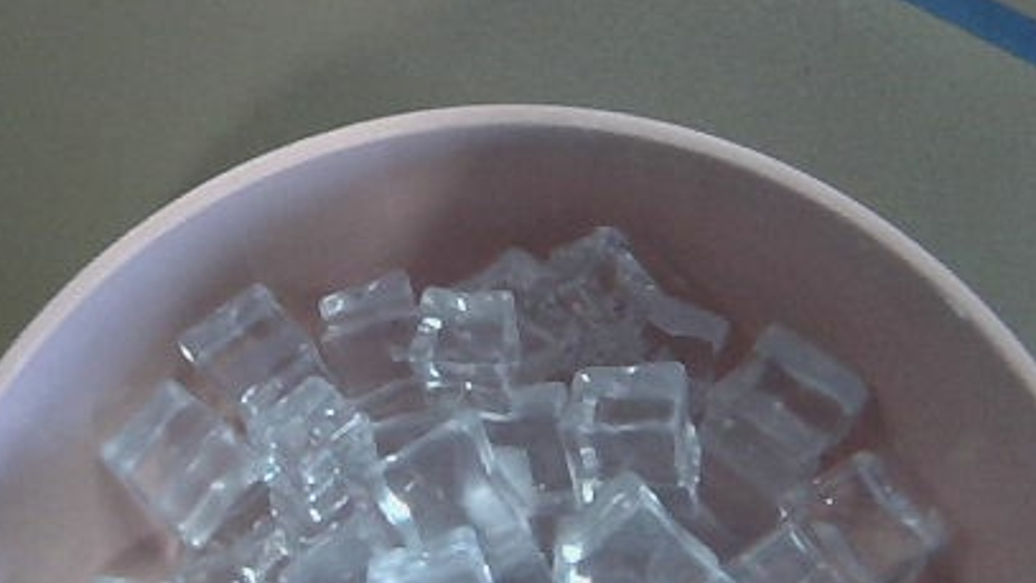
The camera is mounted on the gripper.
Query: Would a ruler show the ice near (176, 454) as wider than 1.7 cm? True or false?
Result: true
